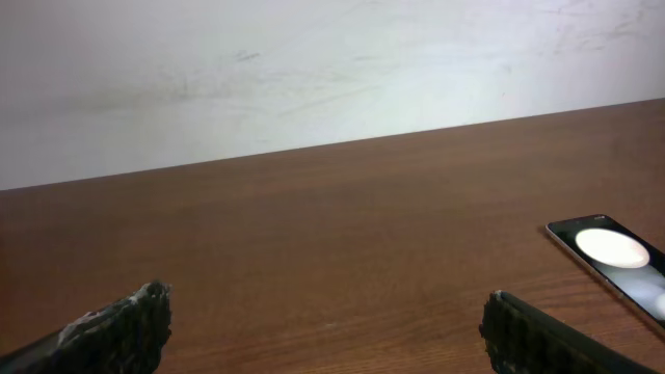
Aligning the TCP with the phone @ 613,252 requires a shift to the right.
The fingertips would come level with the phone @ 613,252 after a forward move of 19.4 centimeters.
